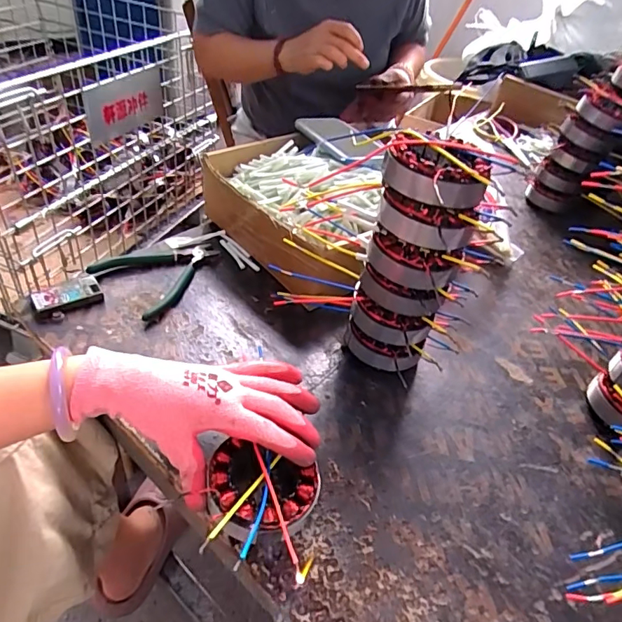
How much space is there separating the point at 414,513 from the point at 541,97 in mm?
1083

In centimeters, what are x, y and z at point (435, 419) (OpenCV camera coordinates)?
(12.5, 10.9, 48.4)

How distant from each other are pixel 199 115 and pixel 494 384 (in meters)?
1.209

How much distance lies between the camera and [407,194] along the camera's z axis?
38.2cm

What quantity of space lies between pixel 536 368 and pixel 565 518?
0.186 m

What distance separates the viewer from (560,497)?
1.441ft

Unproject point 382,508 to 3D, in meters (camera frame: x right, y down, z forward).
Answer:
(0.060, 0.167, 0.406)

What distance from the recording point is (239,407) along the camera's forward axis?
1.209 feet

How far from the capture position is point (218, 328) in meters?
0.530

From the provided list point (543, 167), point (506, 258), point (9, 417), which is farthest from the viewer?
point (543, 167)

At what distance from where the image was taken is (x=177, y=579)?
70.9 cm

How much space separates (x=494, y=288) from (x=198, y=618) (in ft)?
2.035

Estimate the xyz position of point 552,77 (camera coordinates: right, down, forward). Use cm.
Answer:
(54.8, -53.0, 109.0)

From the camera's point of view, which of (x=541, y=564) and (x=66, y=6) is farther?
(x=66, y=6)

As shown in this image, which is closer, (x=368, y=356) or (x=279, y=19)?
(x=368, y=356)

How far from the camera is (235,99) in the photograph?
119.2cm

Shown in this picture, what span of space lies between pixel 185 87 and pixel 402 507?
1.298 m

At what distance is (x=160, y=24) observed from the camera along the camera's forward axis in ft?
4.484

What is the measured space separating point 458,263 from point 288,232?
7.43 inches

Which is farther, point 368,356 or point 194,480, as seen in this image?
point 368,356

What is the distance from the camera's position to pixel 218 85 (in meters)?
1.012

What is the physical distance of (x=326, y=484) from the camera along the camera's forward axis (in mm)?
416

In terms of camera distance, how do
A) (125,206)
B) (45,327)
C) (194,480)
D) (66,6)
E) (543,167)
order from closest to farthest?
(194,480)
(45,327)
(543,167)
(125,206)
(66,6)
